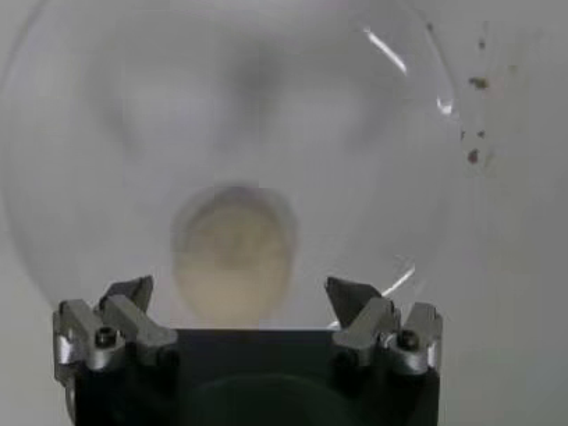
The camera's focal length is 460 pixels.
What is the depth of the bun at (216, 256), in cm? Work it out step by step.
Physical size: about 8.6 cm
Edges: (173, 256), (293, 256)
Size in the image = 293 - 173 = 120 px
Depth = focal length * physical size / size in the image = 460 * 8.6 / 120 = 33.0 cm
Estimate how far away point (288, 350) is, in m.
0.152
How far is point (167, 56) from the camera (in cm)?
31.4
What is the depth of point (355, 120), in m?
0.327
